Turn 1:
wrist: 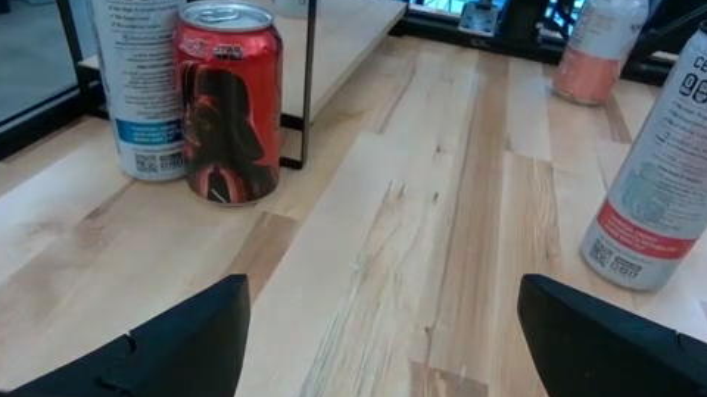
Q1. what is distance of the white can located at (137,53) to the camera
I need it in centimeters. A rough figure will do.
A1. roughly 28 cm

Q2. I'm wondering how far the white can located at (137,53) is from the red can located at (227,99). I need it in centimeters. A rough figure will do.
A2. roughly 6 cm

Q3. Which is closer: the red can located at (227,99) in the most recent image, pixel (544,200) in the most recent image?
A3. the red can located at (227,99) in the most recent image

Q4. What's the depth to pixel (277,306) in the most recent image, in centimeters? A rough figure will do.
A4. roughly 28 cm

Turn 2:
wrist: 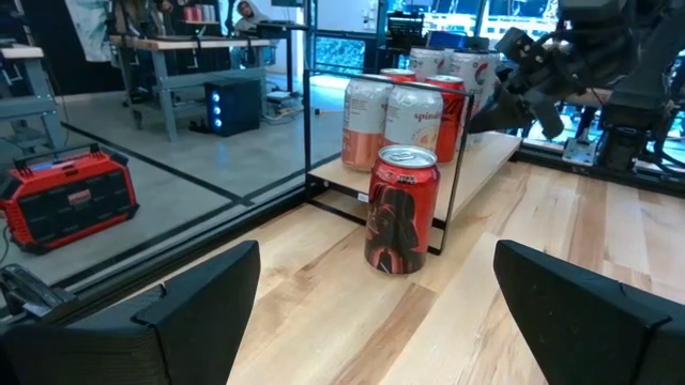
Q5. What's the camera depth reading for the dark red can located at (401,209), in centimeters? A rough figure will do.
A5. roughly 31 cm

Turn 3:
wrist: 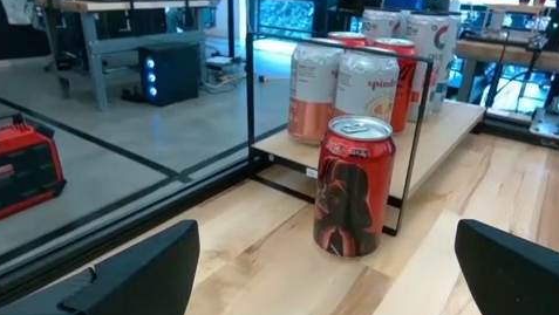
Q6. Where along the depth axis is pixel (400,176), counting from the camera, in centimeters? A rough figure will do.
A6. roughly 39 cm

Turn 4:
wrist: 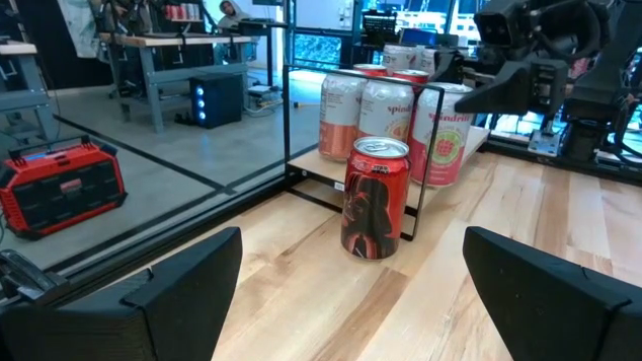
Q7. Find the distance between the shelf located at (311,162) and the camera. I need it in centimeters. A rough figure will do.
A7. roughly 46 cm

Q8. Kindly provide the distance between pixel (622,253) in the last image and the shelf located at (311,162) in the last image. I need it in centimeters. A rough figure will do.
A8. roughly 40 cm

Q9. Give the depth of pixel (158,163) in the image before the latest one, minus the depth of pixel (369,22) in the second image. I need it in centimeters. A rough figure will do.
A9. -144 cm

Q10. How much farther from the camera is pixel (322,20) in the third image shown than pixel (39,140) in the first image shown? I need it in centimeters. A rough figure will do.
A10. 311 cm

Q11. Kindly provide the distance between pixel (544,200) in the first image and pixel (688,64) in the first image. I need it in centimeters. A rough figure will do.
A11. roughly 17 cm

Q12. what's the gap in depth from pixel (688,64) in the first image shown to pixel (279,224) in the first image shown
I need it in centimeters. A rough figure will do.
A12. roughly 8 cm

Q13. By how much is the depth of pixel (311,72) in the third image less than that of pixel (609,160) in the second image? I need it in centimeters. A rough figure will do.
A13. 20 cm

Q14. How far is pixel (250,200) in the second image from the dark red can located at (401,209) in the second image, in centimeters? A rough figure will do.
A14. roughly 200 cm

